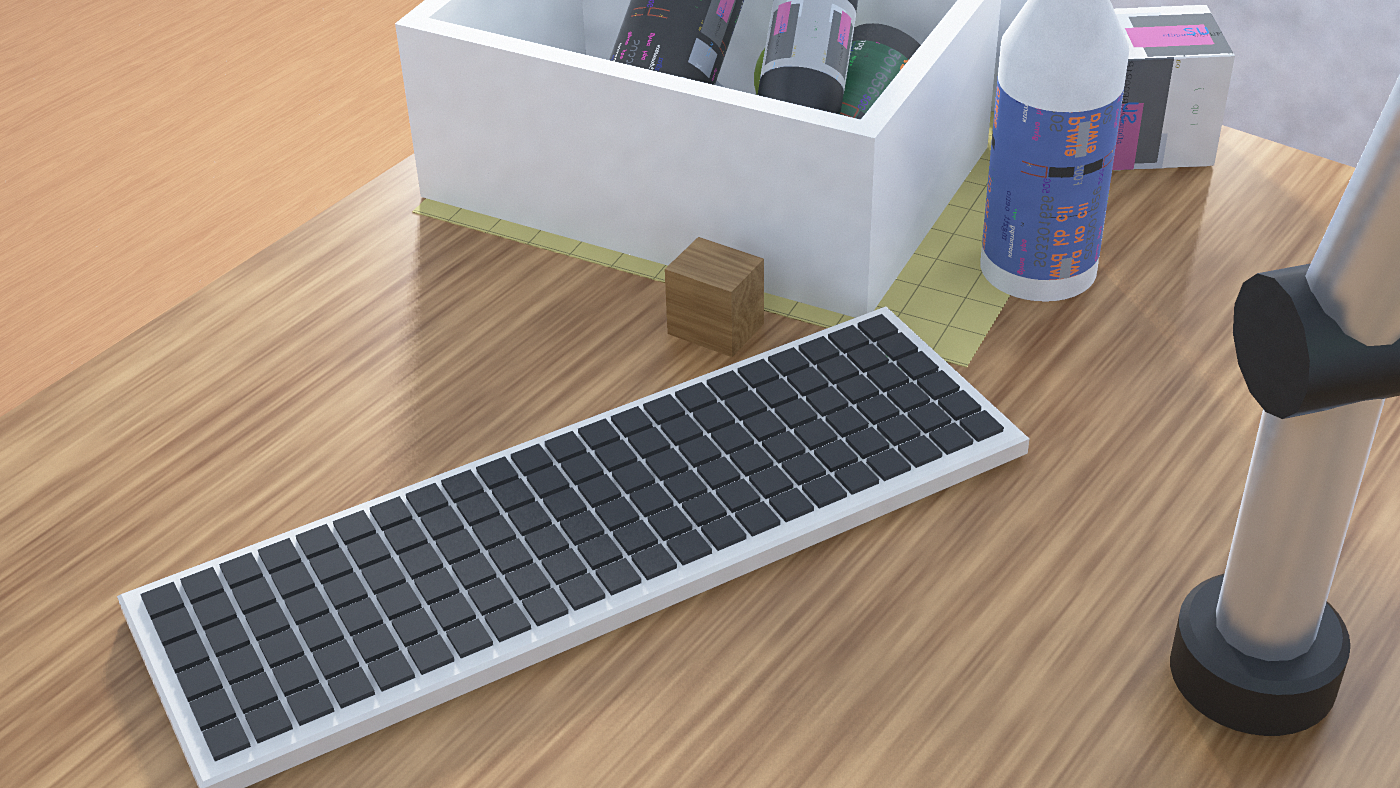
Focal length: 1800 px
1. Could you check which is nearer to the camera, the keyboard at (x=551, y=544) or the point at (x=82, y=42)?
the keyboard at (x=551, y=544)
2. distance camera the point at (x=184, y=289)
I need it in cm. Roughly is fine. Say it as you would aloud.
two hundred forty-two centimetres
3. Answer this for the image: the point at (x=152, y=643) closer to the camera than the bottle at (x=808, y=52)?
yes
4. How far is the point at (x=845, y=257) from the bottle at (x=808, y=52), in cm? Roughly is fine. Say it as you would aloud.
twelve centimetres
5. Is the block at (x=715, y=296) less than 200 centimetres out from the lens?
yes
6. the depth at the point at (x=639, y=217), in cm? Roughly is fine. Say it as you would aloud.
one hundred four centimetres
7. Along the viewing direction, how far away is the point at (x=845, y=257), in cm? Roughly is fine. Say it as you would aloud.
ninety-nine centimetres
